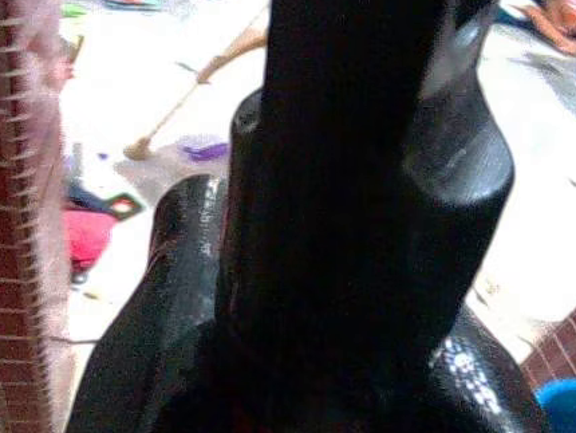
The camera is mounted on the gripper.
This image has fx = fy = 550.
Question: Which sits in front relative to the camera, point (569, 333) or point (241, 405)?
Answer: Point (241, 405).

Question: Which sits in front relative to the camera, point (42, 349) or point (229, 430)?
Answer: Point (229, 430).

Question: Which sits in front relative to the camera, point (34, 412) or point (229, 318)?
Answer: Point (229, 318).

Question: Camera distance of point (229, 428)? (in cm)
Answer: About 6.4 centimeters.

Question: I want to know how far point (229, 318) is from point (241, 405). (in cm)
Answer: About 1.1 centimeters.

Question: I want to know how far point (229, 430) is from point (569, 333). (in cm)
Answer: About 110.0 centimeters.

